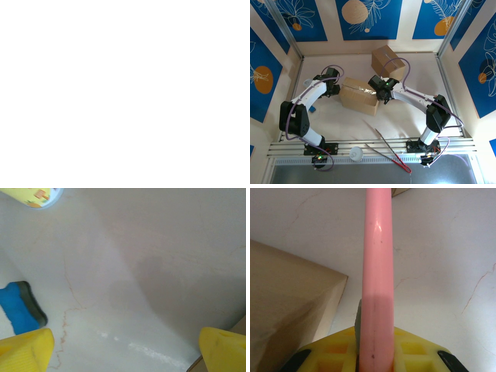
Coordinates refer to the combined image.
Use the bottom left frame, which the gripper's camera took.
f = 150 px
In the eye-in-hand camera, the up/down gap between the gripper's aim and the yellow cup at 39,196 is 84 mm up.
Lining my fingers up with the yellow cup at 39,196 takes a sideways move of 97 mm left.
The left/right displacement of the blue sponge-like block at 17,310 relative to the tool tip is 134 mm left.
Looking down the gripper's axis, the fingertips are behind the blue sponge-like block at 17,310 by 81 mm.
